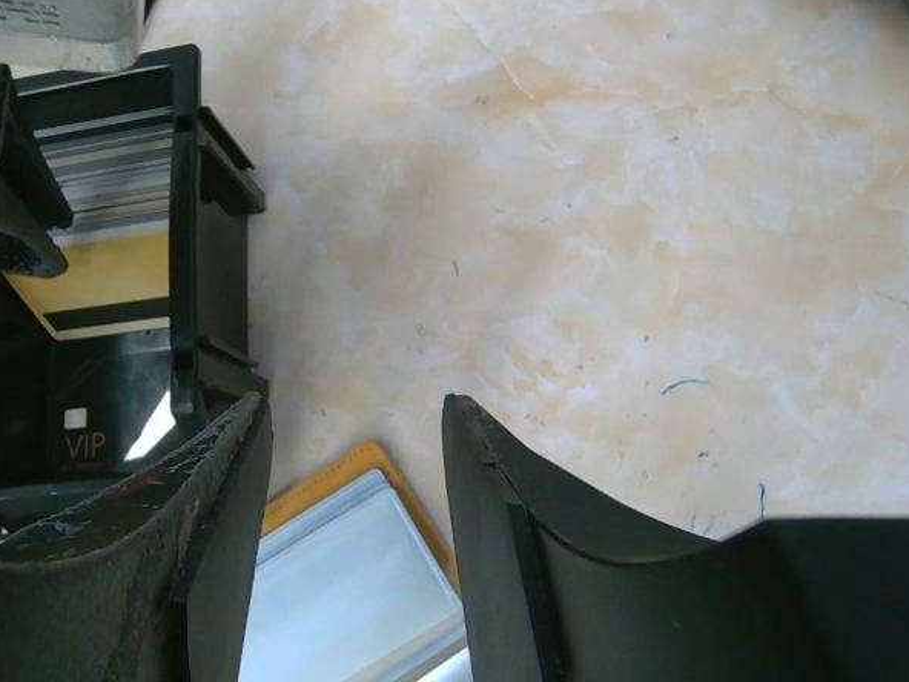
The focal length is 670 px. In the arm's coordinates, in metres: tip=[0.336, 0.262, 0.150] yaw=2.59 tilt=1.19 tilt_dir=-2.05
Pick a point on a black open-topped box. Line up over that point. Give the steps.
Black open-topped box: pixel (29, 413)
Going straight down, the gripper lands at: (422, 467)
Gap right in the picture ~ -0.175 m
Gap up in the picture ~ 0.024 m
Picture right, in the arm's axes = (cos(yaw), sin(yaw)) = (cos(2.59), sin(2.59)) = (-0.852, 0.524)
Picture up, in the arm's axes = (-sin(yaw), cos(yaw)) = (-0.524, -0.852)
Move = gap right * picture right + gap up * picture up = -0.175 * (-0.852, 0.524) + 0.024 * (-0.524, -0.852) = (0.137, -0.112) m
Goal = tip + move = (0.336, 0.262) + (0.137, -0.112) = (0.473, 0.150) m
Length of the move = sqrt(0.137**2 + (-0.112)**2) = 0.177 m
Lined up already (within 0.02 m)? 0.177 >= 0.02, so no
